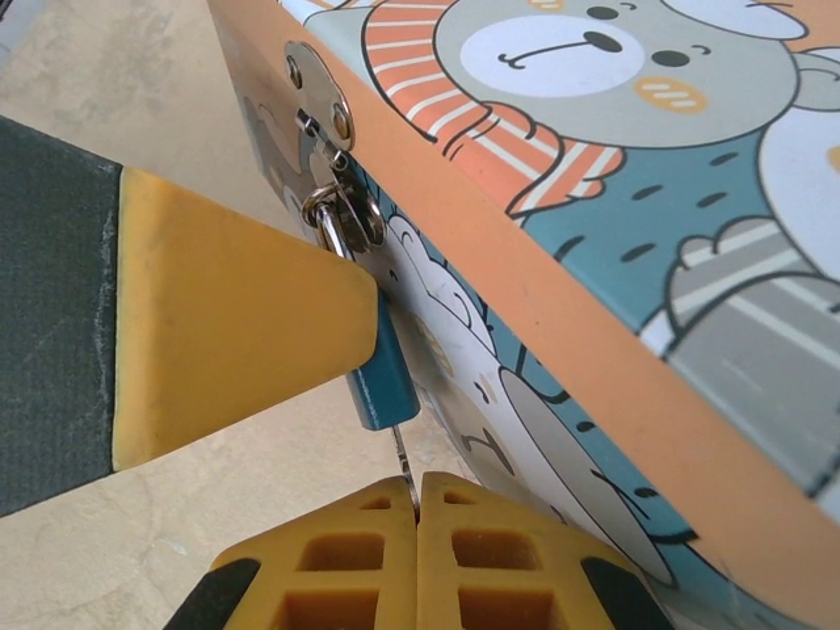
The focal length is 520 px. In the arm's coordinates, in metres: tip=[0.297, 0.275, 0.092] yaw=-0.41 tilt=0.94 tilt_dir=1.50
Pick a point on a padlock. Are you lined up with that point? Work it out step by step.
Padlock: pixel (386, 381)
Spot straight below the gripper: (524, 511)
Offset right in the image ≈ 0.002 m
Offset up in the image ≈ 0.017 m
Image right, in the arm's axes = (cos(yaw), sin(yaw)) = (cos(-0.41), sin(-0.41)) = (0.917, -0.399)
Image up, in the arm's axes = (-sin(yaw), cos(yaw)) = (0.399, 0.917)
Move = offset right × image right + offset up × image up = 0.002 × (0.917, -0.399) + 0.017 × (0.399, 0.917) = (0.009, 0.015) m
Target = tip + move = (0.297, 0.275) + (0.009, 0.015) = (0.306, 0.290) m
Length of the move = √(0.009² + 0.015²) = 0.017 m
Lined up (within 0.02 m)? 0.017 < 0.02, so yes
